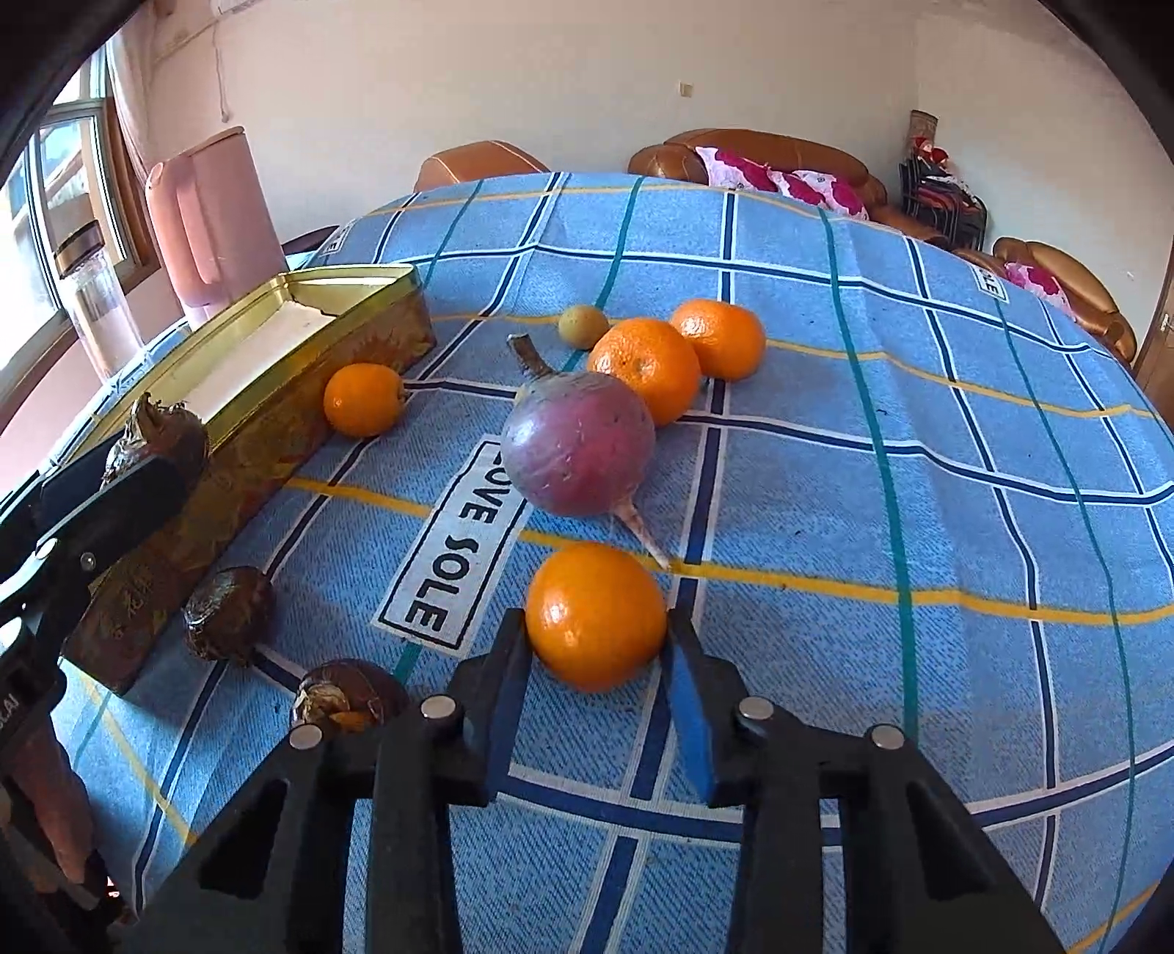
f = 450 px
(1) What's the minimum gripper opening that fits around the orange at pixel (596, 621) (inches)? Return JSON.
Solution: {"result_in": 1.3}
